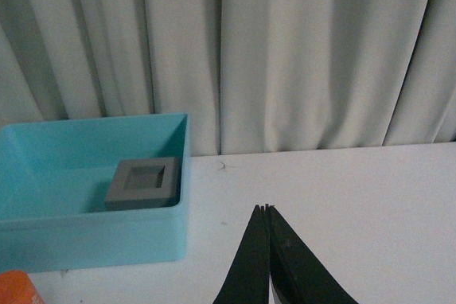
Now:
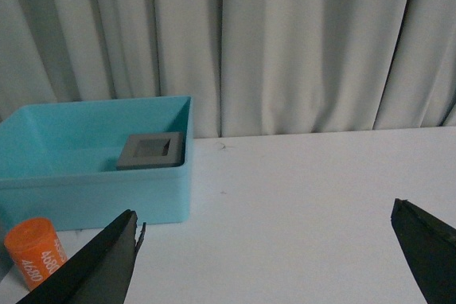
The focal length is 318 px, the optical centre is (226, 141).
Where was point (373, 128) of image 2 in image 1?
[383, 144]
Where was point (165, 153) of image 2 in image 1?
[159, 185]
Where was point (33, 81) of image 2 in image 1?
[14, 99]
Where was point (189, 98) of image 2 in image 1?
[185, 115]
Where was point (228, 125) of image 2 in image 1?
[227, 141]
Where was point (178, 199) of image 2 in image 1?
[174, 238]
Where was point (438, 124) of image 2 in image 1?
[453, 139]
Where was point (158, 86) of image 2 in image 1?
[152, 102]
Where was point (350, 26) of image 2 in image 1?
[362, 37]
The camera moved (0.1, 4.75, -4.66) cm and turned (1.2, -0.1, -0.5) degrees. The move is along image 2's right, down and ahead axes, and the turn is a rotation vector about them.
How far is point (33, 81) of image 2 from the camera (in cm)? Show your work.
Match in image 1: (14, 99)
Lens distortion: small
Corrected for the turn = (14, 99) rotated by (-1.2, 0.1, 0.5) degrees = (16, 104)
Parallax in y = 104 - 81 = 23 px
Pixels from centre = 104 - 141 = -37 px
Depth = (focal length * move down - pixels from centre * move ahead) / parallax = (318 * 4.75 - (-37) * (-4.66)) / 23 = (1510.5 - 172.42) / 23 = 1338.08 / 23 = 58.2 cm
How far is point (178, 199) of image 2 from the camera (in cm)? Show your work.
Match in image 1: (174, 238)
Lens distortion: small
Corrected for the turn = (174, 238) rotated by (-1.2, 0.1, 0.5) degrees = (173, 245)
Parallax in y = 245 - 199 = 46 px
Pixels from centre = 245 - 141 = 104 px
Depth = (focal length * move down - pixels from centre * move ahead) / parallax = (318 * 4.75 - 104 * (-4.66)) / 46 = (1510.5 - (-484.64)) / 46 = 1995.14 / 46 = 43.4 cm
